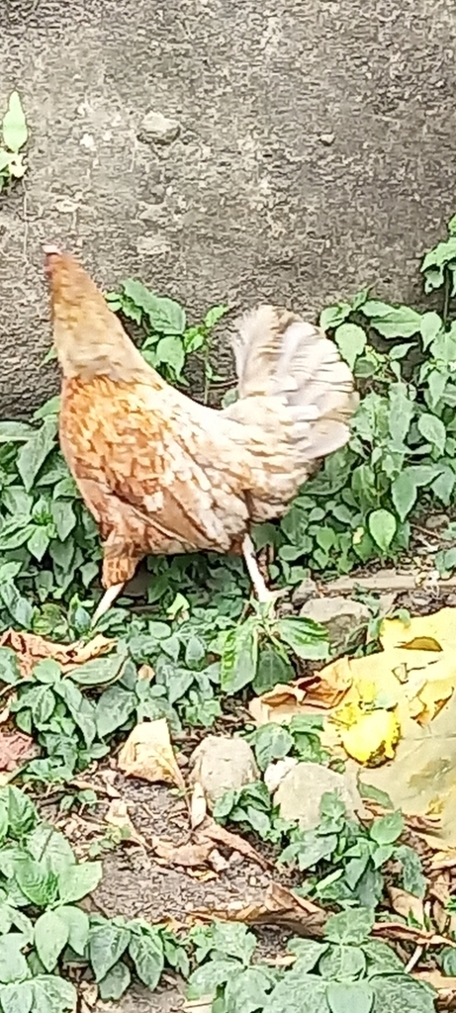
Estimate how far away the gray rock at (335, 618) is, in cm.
355.3
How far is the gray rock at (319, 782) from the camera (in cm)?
296.9
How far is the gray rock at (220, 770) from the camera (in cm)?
309.6
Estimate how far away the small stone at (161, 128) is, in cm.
365.4
